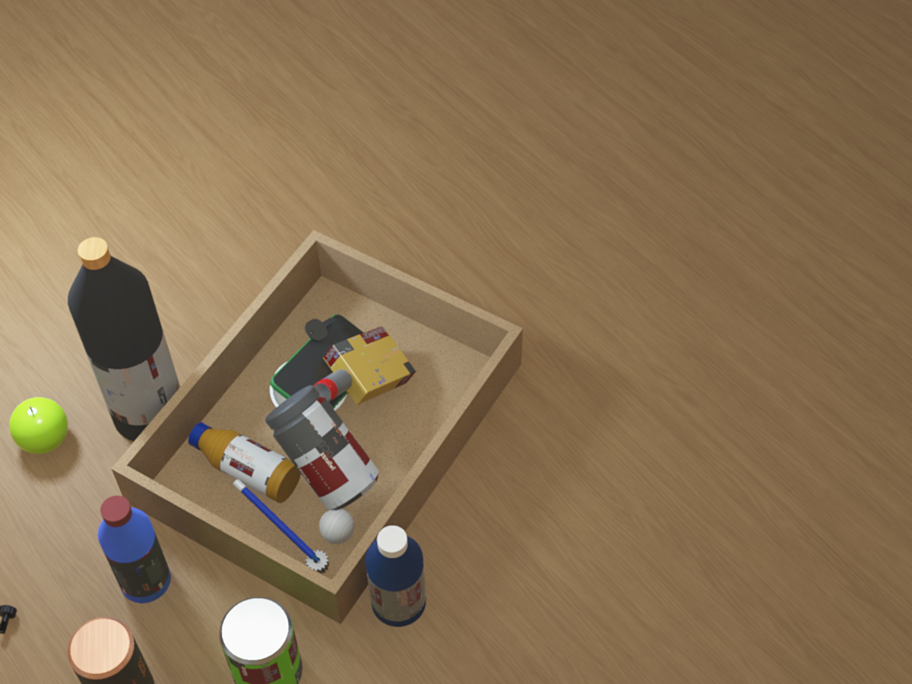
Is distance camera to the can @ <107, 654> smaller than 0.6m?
No
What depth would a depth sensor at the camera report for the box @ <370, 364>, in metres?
1.70
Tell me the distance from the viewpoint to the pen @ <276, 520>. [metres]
1.61
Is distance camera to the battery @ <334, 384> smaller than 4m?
Yes
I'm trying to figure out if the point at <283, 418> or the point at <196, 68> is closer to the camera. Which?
point at <283, 418>
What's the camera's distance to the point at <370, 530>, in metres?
1.56
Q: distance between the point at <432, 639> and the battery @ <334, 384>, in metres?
0.31
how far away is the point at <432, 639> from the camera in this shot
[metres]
1.56
